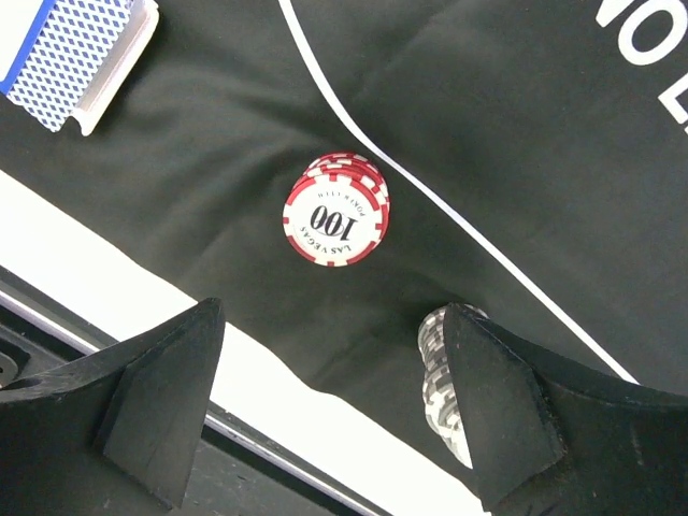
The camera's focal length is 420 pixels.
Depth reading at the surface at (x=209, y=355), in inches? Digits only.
5.2
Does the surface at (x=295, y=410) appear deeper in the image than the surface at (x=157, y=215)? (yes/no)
Yes
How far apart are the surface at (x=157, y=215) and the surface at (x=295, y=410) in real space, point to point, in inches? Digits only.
5.8
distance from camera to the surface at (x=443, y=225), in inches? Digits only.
7.9
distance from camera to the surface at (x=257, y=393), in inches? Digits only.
10.5
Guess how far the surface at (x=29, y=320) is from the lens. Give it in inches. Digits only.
10.2
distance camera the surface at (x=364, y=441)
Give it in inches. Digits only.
11.0
